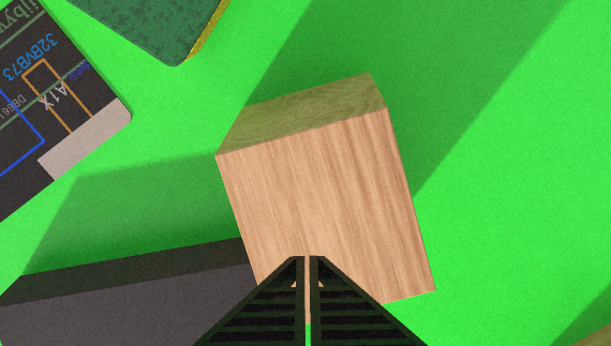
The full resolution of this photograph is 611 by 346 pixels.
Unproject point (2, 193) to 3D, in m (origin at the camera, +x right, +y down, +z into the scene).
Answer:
(-0.106, 0.007, 0.244)

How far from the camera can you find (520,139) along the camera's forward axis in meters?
0.236

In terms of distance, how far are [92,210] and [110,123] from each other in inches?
1.30

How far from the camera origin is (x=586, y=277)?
25.0cm

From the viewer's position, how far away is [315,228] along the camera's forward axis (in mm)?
175

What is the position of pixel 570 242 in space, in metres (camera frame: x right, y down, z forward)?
(0.096, 0.025, 0.246)

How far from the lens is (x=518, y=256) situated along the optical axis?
248 millimetres

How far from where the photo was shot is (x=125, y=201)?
0.245 m

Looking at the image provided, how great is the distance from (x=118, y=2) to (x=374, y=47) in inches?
3.29

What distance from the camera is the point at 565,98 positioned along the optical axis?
23.2cm

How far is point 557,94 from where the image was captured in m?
0.231

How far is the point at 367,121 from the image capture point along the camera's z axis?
16.7 centimetres

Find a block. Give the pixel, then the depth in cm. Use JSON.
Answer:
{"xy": [326, 189], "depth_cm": 17.2}
